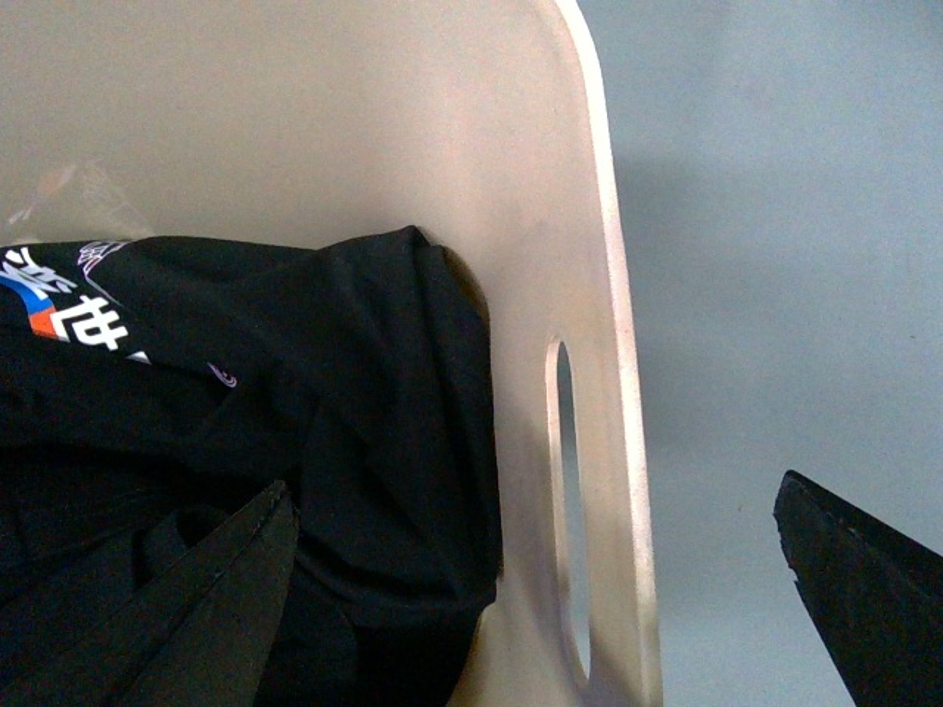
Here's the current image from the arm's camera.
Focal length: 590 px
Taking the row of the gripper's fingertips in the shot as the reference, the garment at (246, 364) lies above it.
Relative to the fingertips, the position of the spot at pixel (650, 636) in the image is lower.
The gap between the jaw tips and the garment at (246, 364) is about 200 mm.
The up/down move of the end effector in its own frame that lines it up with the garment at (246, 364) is 65 mm down.
